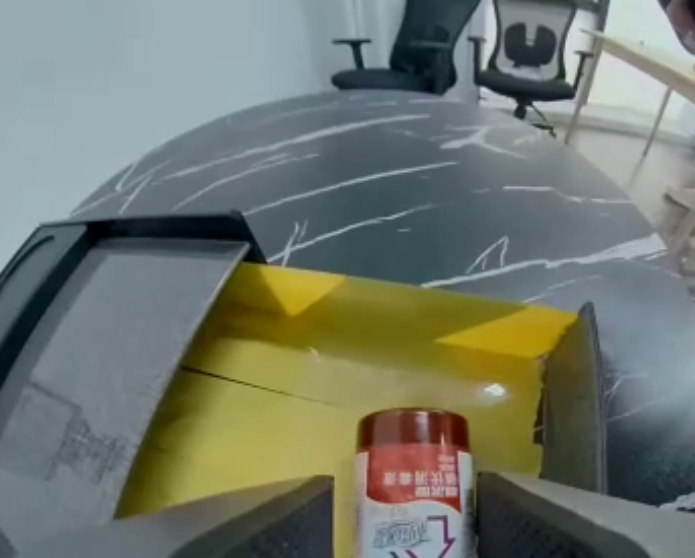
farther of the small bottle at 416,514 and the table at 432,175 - The table.
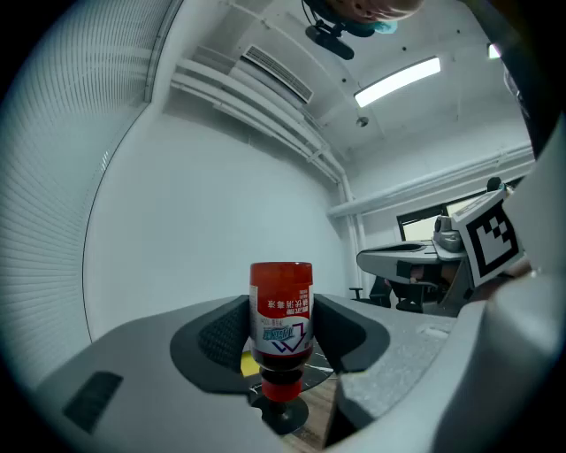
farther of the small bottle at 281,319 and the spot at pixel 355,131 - The spot at pixel 355,131.
